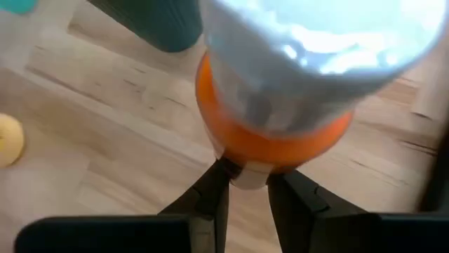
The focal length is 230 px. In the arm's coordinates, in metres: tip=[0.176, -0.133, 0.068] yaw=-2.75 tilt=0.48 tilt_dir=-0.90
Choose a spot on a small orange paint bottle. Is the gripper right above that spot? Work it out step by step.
Small orange paint bottle: pixel (273, 133)
Going straight down, the gripper lands at: (251, 165)
Gap right in the image: about 0.008 m
Gap up in the image: about 0.011 m
Image right, in the arm's axes = (cos(yaw), sin(yaw)) = (cos(-2.75), sin(-2.75)) = (-0.924, -0.382)
Image up, in the arm's axes = (-sin(yaw), cos(yaw)) = (0.382, -0.924)
Move = gap right * image right + gap up * image up = 0.008 * (-0.924, -0.382) + 0.011 * (0.382, -0.924) = (-0.003, -0.013) m
Goal = tip + move = (0.176, -0.133) + (-0.003, -0.013) = (0.173, -0.146) m
Length of the move = sqrt((-0.003)^2 + (-0.013)^2) = 0.013 m
Lined up (within 0.02 m)? 0.013 < 0.02, so yes
